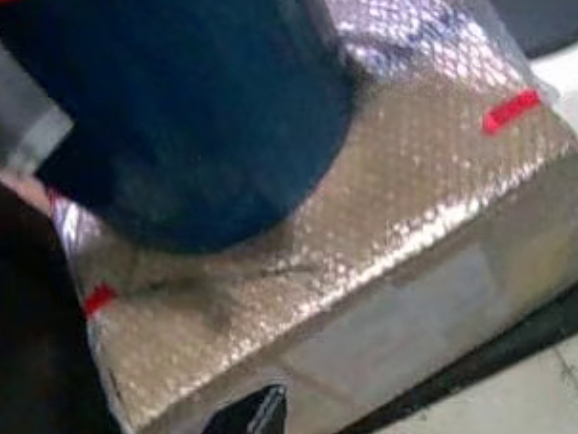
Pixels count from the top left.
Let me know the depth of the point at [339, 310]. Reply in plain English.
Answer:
Looks like 57.7 centimetres.
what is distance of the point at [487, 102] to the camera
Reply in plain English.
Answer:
Approximately 60.7 centimetres.
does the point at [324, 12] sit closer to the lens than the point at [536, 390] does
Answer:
yes
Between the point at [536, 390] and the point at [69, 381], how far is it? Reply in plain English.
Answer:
43.6 centimetres
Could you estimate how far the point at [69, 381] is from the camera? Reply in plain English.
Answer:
I'd say 62.5 centimetres.
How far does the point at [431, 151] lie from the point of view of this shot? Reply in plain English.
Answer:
Its depth is about 60.3 centimetres.
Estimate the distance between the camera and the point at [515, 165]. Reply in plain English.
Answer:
57.1 centimetres or so.
